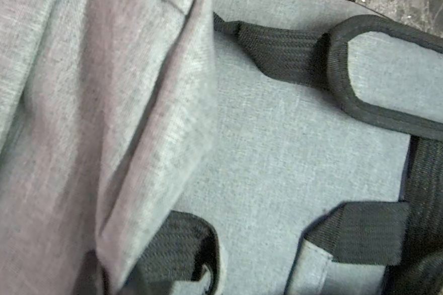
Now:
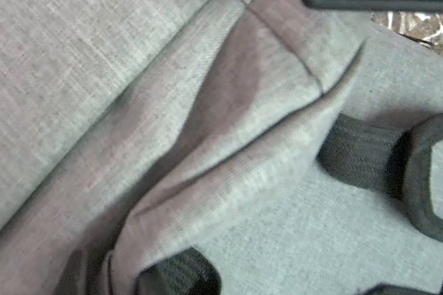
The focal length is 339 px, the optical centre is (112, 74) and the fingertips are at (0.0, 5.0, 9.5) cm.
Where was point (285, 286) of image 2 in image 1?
[260, 218]
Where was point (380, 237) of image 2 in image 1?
[334, 164]
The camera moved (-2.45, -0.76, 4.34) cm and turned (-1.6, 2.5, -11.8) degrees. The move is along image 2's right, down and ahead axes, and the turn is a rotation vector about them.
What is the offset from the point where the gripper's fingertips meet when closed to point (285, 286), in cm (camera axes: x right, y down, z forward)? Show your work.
Match in image 1: (260, 218)
Lens distortion: small
Corrected for the turn = (260, 218) rotated by (1.6, -2.5, 11.8) degrees = (211, 230)
Parallax in x = 211 - 285 = -74 px
Pixels from centre = 211 - 112 = 99 px
Depth = (focal length * move right - pixels from centre * move ahead) / parallax = (339 * (-2.45) - 99 * 4.34) / (-74) = (-830.55 - 429.66) / (-74) = -1260.21 / (-74) = 17.0 cm
Right of the camera: about 8.7 cm
Down from the camera: about 10.0 cm
From the fingertips = (right, down, depth) - fingertips = (8.7, 10.0, 17.0) - (0.0, 5.0, 9.5) = (8.7, 5.0, 7.5) cm
Would closing now pinch that exact spot? no
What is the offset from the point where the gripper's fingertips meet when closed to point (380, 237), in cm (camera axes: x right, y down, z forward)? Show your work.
Match in image 1: (334, 164)
Lens distortion: small
Corrected for the turn = (334, 164) rotated by (1.6, -2.5, 11.8) degrees = (291, 192)
Parallax in x = 291 - 380 = -89 px
Pixels from centre = 291 - 112 = 179 px
Depth = (focal length * move right - pixels from centre * move ahead) / parallax = (339 * (-2.45) - 179 * 4.34) / (-89) = (-830.55 - 776.86) / (-89) = -1607.41 / (-89) = 18.1 cm
Right of the camera: about 14.4 cm
Down from the camera: about 8.2 cm
From the fingertips = (right, down, depth) - fingertips = (14.4, 8.2, 18.1) - (0.0, 5.0, 9.5) = (14.4, 3.2, 8.6) cm
Would closing now pinch that exact spot? no
